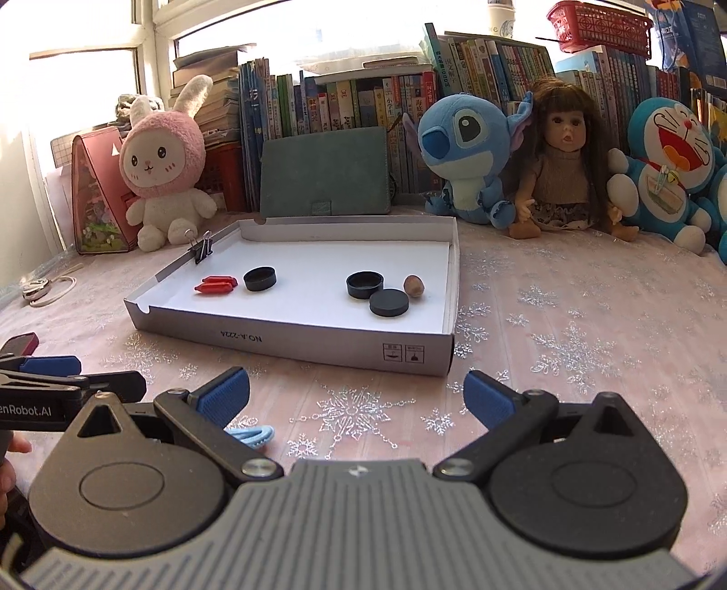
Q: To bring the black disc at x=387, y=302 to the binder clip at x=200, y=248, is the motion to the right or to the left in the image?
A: left
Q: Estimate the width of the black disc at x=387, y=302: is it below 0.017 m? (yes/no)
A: no
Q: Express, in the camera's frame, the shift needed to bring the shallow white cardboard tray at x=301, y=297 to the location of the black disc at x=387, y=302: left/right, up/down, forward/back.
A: 0.079 m right, then 0.003 m down, then 0.034 m back
